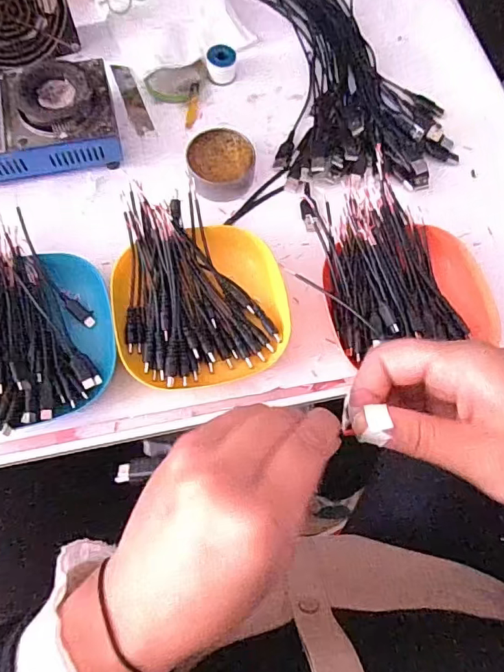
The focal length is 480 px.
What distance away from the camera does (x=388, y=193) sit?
420 millimetres

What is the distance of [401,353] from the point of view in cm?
23.5

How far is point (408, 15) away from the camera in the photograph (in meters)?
0.55

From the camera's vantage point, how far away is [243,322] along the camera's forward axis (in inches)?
15.85

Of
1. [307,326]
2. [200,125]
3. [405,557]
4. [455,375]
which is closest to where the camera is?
[455,375]

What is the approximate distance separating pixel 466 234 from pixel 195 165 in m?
0.26

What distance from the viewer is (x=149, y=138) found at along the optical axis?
0.48 meters

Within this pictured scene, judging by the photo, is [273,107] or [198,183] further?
[273,107]

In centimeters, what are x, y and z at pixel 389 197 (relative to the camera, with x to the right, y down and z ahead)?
(11.9, -12.0, 41.9)

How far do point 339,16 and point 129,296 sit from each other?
399mm

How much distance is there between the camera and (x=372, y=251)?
401 millimetres

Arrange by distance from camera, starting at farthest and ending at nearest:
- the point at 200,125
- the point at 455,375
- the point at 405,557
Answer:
the point at 200,125, the point at 405,557, the point at 455,375

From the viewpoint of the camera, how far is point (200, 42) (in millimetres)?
507

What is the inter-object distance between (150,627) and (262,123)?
1.487ft

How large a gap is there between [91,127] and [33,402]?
0.25 meters

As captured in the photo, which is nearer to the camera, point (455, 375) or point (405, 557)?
point (455, 375)

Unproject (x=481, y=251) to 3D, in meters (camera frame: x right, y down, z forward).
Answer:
(0.215, -0.079, 0.453)

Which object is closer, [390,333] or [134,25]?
[390,333]

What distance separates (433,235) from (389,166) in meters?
0.10

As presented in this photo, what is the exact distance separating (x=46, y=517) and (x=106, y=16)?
0.55 m

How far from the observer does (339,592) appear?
31.3 cm

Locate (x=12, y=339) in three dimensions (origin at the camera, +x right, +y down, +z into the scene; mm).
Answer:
(-185, 3, 374)

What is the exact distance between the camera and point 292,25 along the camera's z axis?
1.732ft
